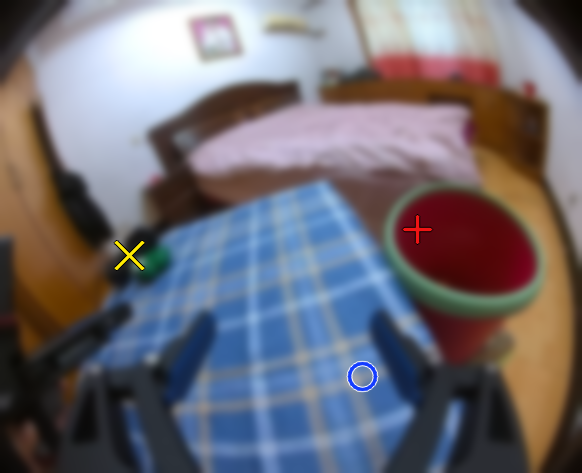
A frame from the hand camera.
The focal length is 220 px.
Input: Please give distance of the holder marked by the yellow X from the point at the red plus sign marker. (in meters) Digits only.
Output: 0.578
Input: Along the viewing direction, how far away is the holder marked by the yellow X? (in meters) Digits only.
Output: 0.403
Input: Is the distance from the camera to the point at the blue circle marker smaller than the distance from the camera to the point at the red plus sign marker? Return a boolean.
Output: true
